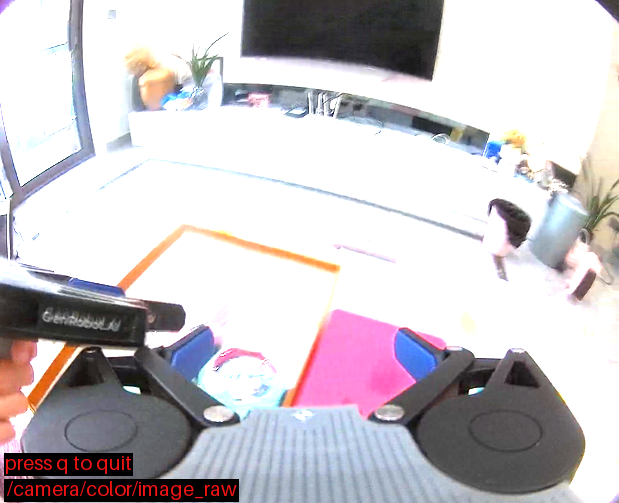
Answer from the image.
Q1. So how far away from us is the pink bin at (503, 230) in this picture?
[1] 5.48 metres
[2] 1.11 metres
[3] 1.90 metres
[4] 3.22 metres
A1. 2

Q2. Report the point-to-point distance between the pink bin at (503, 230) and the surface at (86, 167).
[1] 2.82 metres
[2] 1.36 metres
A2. 1

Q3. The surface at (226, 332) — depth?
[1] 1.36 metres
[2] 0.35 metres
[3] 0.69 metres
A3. 2

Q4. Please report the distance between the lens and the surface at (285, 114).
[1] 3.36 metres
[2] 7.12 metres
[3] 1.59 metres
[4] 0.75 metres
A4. 3

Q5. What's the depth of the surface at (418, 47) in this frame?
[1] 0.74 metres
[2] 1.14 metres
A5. 2

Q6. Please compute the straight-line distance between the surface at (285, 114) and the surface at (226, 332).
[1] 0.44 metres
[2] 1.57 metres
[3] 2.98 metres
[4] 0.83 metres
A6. 2

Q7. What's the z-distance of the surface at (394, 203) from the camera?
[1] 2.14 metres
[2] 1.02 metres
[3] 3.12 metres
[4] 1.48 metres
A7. 4

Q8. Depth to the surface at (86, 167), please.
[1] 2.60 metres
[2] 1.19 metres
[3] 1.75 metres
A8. 3

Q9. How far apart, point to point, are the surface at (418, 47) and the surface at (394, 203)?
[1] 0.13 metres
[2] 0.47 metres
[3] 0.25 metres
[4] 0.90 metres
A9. 4

